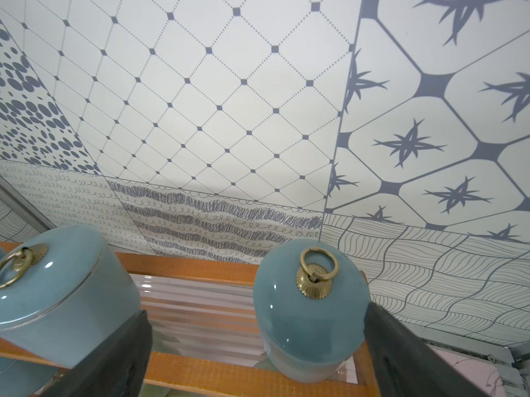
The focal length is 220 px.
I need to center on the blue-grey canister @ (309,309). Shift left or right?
right

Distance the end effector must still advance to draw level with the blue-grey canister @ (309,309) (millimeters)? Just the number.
25

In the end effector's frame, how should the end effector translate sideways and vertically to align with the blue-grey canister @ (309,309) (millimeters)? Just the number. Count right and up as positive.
30, -25

